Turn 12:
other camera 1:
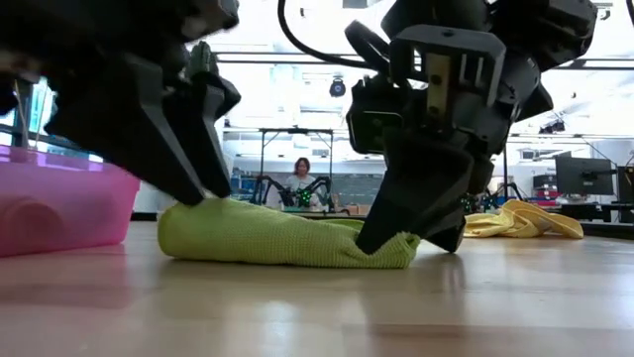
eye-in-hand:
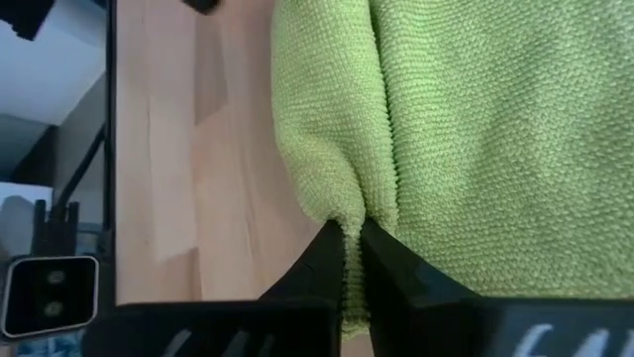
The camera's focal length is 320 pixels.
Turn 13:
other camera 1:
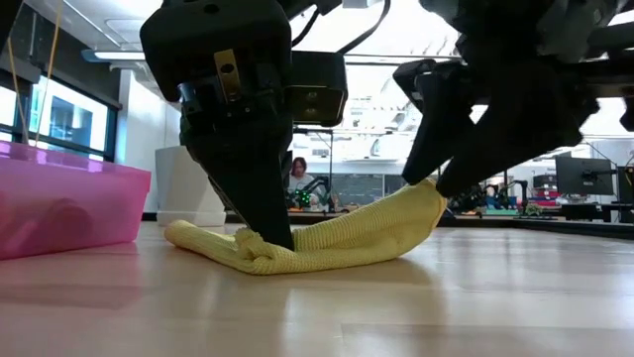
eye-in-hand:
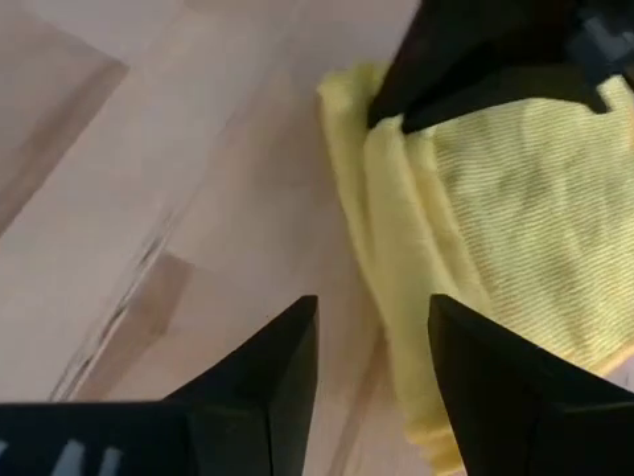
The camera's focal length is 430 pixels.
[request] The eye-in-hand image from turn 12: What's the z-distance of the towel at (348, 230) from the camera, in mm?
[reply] Estimated at 97 mm.
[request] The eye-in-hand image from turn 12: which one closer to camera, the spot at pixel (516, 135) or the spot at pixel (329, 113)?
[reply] The spot at pixel (516, 135) is closer to the camera.
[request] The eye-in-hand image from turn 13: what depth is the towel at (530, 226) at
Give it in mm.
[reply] Roughly 178 mm from the viewpoint.
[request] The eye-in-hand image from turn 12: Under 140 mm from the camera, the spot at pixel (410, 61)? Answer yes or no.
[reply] yes
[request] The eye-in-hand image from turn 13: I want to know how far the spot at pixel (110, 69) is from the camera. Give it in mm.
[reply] Approximately 159 mm.
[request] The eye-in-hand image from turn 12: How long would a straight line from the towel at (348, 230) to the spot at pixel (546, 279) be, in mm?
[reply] My estimate is 53 mm.
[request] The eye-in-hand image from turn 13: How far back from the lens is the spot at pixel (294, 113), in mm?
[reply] 174 mm or so.
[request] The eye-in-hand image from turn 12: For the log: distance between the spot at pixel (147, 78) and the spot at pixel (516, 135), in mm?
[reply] Straight line: 203 mm.
